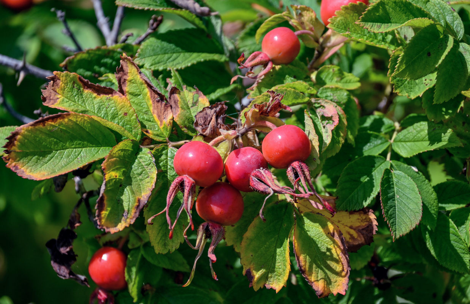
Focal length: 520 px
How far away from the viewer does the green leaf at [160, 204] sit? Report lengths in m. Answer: roughly 0.225 m
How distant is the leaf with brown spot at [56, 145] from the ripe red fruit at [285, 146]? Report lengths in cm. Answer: roughly 9.5 cm
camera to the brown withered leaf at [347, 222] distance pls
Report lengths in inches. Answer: roughly 9.2 in
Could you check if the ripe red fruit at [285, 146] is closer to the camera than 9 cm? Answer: no
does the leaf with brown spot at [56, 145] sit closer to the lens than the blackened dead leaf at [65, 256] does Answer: yes
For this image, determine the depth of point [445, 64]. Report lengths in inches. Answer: roughly 9.2 in
